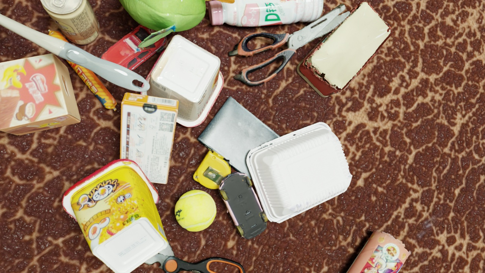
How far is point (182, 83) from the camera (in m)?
0.48
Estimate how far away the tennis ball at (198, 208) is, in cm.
55.3
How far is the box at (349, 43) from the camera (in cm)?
62.8
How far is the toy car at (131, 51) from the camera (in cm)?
57.0
